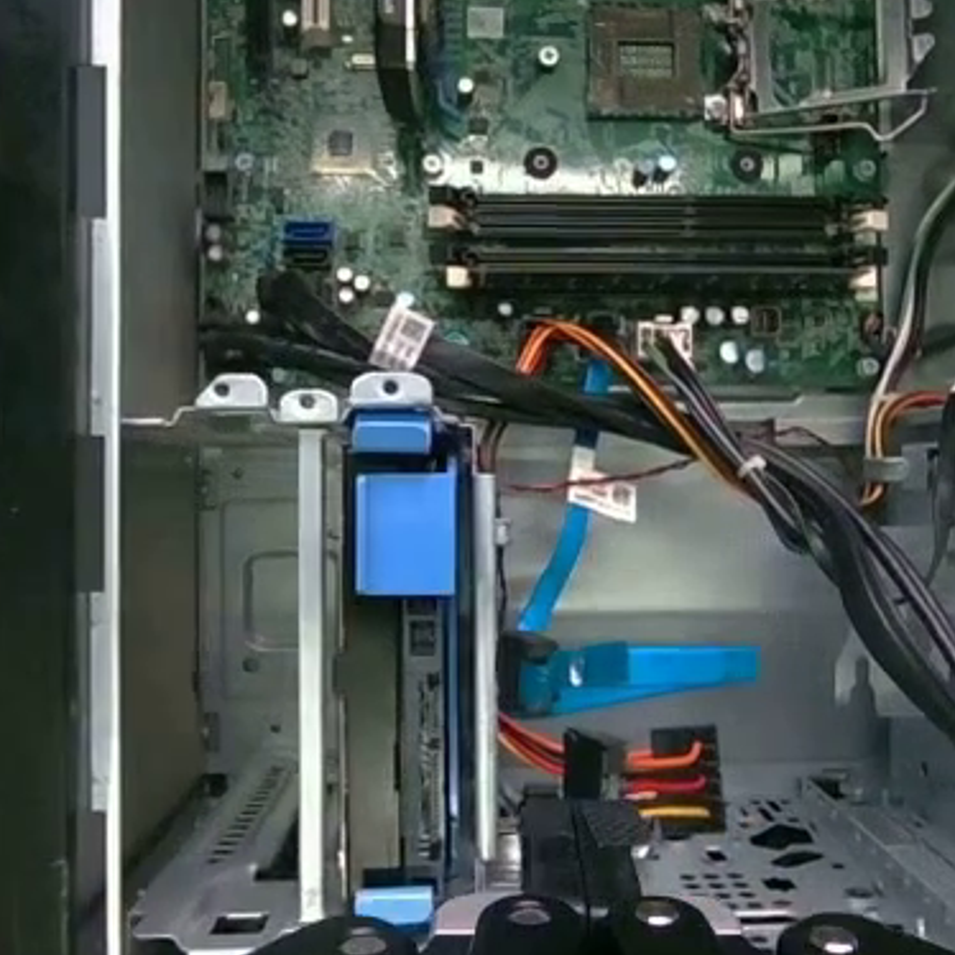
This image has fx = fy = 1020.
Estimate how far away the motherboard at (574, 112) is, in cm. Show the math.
Actual size ~ 24.8 cm
Edges: (205, 112), (920, 112)
Apparent size = 920 - 205 = 715 px
Depth = focal length * actual size / apparent size = 1020 * 24.8 / 715 = 35.4 cm
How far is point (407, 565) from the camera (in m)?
0.218
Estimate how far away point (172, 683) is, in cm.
32.3
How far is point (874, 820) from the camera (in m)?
0.342
